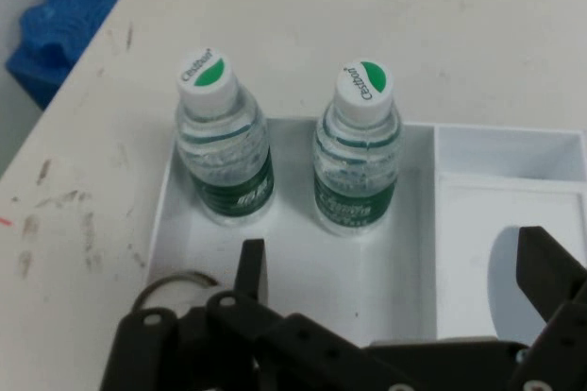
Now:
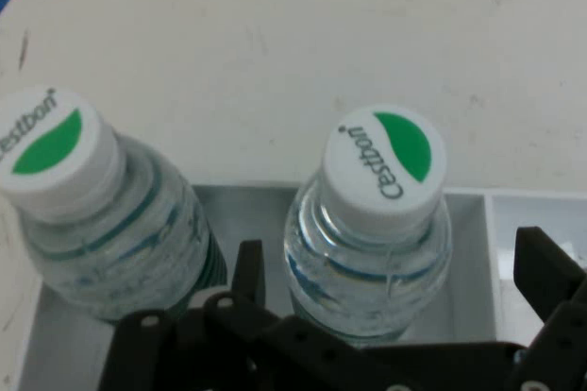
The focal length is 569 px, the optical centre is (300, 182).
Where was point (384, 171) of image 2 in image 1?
[364, 87]
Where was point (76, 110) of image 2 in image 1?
[221, 59]
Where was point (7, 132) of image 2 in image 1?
[189, 68]
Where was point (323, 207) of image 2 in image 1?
[336, 108]
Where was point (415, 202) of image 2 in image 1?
[378, 101]
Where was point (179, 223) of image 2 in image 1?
[257, 129]
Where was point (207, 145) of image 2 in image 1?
[257, 103]
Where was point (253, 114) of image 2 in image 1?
[289, 83]
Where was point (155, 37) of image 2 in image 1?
[221, 29]
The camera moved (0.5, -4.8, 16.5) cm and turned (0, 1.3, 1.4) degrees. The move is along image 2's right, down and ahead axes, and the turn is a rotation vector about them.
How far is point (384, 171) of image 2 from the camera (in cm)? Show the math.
Match in image 1: (364, 87)
Lens distortion: small
Without the rotation = (364, 87) rotated by (0, -1.3, -1.4) degrees = (349, 86)
Parallax in y = 86 - 171 = -85 px
Pixels from centre = 86 - 182 = -96 px
Depth = (focal length * move down - pixels from centre * move ahead) / parallax = (569 * (-4.8) - (-96) * 16.5) / (-85) = (-2731.2 - (-1584)) / (-85) = -1147.2 / (-85) = 13.5 cm
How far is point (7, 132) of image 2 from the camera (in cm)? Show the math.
Match in image 1: (189, 68)
Lens distortion: small
Without the rotation = (189, 68) rotated by (0, -1.3, -1.4) degrees = (173, 70)
Parallax in x = 173 - 7 = 166 px
Pixels from centre = 173 - 300 = -127 px
Depth = (focal length * move right - pixels from centre * move ahead) / parallax = (569 * 0.5 - (-127) * 16.5) / 166 = (284.5 - (-2095.5)) / 166 = 2380 / 166 = 14.3 cm
